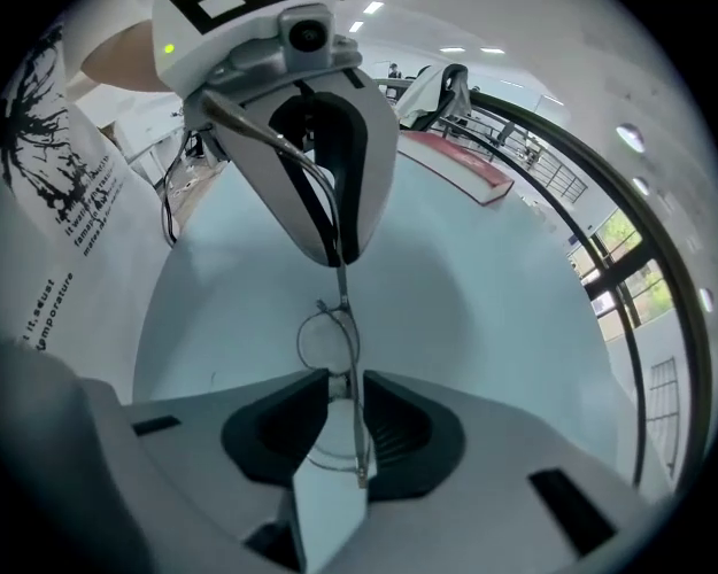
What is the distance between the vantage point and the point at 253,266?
18.2 centimetres

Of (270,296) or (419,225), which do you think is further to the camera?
(419,225)

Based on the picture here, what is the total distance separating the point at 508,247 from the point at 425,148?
0.295 m

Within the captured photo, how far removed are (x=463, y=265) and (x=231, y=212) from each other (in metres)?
0.356

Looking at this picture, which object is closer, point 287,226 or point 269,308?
point 287,226

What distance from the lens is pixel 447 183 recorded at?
0.335 metres

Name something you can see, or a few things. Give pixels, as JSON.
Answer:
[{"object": "glasses", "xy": [327, 339]}]

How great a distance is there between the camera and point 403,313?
0.571ft

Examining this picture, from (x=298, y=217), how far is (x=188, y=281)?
201 mm

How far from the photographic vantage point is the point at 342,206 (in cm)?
8.6

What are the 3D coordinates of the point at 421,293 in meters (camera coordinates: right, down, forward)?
(0.069, 0.007, 0.189)

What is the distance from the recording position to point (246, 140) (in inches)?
2.38

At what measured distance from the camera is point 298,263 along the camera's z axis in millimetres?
190

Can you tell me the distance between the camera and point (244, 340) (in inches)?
5.58

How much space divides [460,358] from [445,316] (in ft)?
0.155

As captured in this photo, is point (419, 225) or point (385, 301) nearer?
point (385, 301)

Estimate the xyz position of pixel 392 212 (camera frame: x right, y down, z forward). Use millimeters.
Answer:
(52, -114, 255)

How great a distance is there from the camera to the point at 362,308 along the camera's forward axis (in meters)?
0.172
